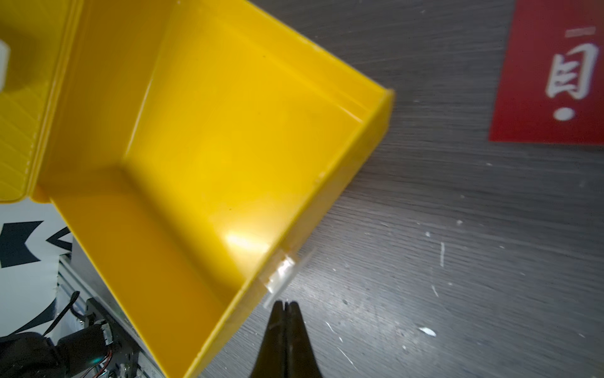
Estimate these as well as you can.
**Question:** Is the spot at pixel (319, 323) at less than 40 centimetres from the camera?
[a] Yes
[b] No
**Answer:** [a] Yes

**Question:** Can you tell how far the spot at pixel (101, 329) is from the camera?
[a] 20.3 centimetres
[b] 81.0 centimetres
[c] 40.6 centimetres
[d] 161.9 centimetres
**Answer:** [c] 40.6 centimetres

**Question:** what is distance of the spot at pixel (58, 206) to the camera
[a] 9.1 centimetres
[b] 4.8 centimetres
[c] 17.0 centimetres
**Answer:** [c] 17.0 centimetres

**Question:** Less than 40 centimetres between the lens and the spot at pixel (356, 330)?
[a] Yes
[b] No
**Answer:** [a] Yes

**Question:** The spot at pixel (356, 335) nearer to the lens than the spot at pixel (430, 308)?
[a] No
[b] Yes
**Answer:** [a] No

**Question:** Check: the spot at pixel (520, 135) nearer than 7 centimetres to camera?
[a] Yes
[b] No
**Answer:** [b] No

